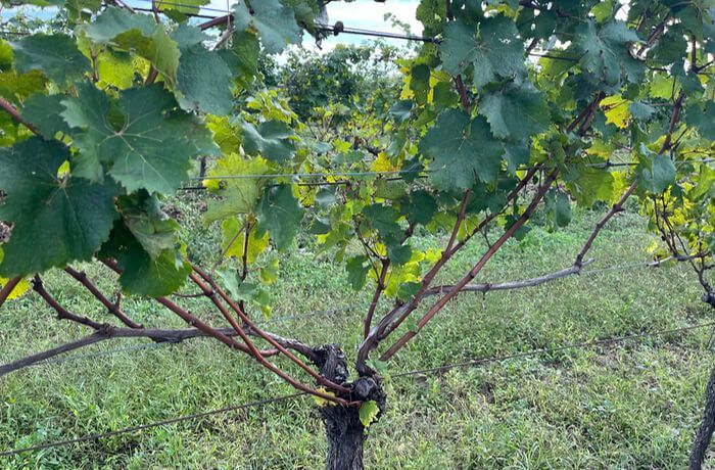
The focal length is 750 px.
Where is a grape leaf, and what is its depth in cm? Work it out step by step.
Pixel: (134, 136)
Edge pixels: (67, 99), (189, 168)
Size in pixels = sqrt((189 - 67)^2 + (168 - 99)^2) = 140 px
Real size: about 14.2 cm
Distance from the camera = focal length * real size / size in pixels = 750 * 14.2 / 140 = 76.1 cm
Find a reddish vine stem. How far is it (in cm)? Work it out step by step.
Pixel: (427, 280)
Edge pixels: (355, 364), (539, 163)
Size in pixels = sqrt((539 - 355)^2 + (364 - 163)^2) = 273 px
Real size: about 49.5 cm
Distance from the camera = focal length * real size / size in pixels = 750 * 49.5 / 273 = 136.0 cm
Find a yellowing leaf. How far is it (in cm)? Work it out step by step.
Pixel: (238, 240)
Edge pixels: (221, 229), (263, 251)
Size in pixels = sqrt((263 - 221)^2 + (251 - 229)^2) = 47 px
Real size: about 7.5 cm
Distance from the camera = focal length * real size / size in pixels = 750 * 7.5 / 47 = 119.7 cm
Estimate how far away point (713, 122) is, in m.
1.346
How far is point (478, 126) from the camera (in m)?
1.104
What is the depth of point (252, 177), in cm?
103.1
